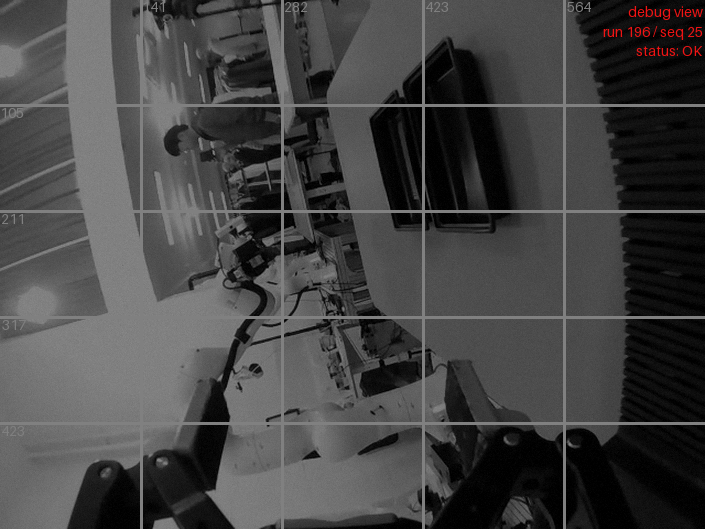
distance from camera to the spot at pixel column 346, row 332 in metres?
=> 3.12 meters
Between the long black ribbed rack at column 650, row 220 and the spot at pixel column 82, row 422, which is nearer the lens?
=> The long black ribbed rack at column 650, row 220
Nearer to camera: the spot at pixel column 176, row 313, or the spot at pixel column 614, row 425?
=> The spot at pixel column 614, row 425
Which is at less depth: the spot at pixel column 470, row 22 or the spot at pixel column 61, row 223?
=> The spot at pixel column 470, row 22
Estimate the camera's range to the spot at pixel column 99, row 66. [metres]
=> 3.46 meters
